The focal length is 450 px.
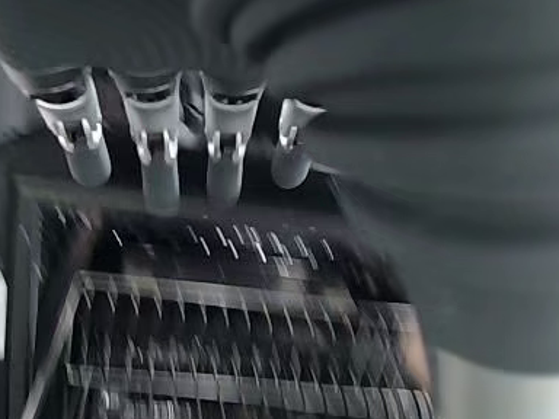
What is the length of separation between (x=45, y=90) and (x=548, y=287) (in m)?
0.114

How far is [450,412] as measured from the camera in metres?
0.105

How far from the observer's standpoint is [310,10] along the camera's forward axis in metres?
0.066

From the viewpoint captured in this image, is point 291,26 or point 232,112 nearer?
point 291,26

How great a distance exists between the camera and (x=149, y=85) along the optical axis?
13.5cm

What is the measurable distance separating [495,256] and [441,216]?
12mm

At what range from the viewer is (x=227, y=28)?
76 mm

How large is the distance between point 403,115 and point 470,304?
41 millimetres

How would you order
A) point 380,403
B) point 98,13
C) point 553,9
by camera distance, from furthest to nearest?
point 380,403 > point 98,13 > point 553,9

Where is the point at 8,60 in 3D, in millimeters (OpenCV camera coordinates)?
(-58, -32, 94)

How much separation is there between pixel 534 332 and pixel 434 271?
20 millimetres

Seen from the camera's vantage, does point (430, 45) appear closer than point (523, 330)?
Yes

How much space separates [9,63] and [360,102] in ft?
0.246

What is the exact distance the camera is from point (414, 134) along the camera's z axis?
0.244 ft

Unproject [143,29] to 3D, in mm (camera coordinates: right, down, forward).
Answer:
(-25, -32, 81)

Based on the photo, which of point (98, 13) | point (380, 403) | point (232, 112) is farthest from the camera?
point (380, 403)

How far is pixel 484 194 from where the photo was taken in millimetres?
77

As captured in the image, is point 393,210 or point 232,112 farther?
point 232,112

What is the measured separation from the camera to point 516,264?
8.2cm

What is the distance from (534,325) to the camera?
0.086m

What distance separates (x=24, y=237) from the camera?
1.086 feet

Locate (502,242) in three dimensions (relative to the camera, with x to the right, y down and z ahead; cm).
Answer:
(3.7, 0.6, 8.1)

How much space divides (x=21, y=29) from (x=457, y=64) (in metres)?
0.077
